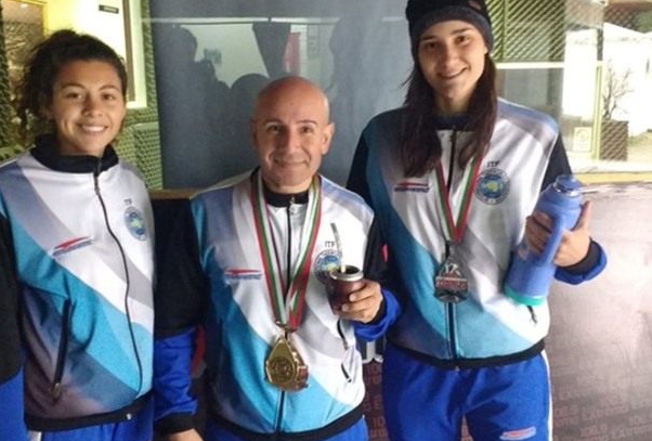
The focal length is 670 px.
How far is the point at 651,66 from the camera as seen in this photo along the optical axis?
9.89ft

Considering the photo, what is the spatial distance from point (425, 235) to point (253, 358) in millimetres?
618

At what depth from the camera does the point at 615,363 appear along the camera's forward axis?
299cm

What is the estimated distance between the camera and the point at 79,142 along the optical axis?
1728 millimetres

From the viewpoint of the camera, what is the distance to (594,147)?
119 inches

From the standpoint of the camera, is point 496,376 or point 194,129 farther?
point 194,129

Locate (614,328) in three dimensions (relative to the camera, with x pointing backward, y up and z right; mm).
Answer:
(-2966, -476, 1268)

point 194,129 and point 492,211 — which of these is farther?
point 194,129

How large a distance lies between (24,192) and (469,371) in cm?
134

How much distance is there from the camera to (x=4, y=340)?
1601 mm

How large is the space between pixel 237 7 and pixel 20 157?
47.7 inches

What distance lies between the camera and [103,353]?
171 centimetres

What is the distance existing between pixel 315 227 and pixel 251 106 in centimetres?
103

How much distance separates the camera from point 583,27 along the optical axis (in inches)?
118

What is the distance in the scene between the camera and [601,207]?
112 inches

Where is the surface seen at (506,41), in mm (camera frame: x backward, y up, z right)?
(-2991, 794, 801)

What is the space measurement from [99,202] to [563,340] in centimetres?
206

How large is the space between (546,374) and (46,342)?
1.45 metres

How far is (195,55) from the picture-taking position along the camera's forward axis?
2.63 meters

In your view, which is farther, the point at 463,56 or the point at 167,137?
the point at 167,137

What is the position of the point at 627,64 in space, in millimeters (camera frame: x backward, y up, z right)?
(-3002, 693, 1340)
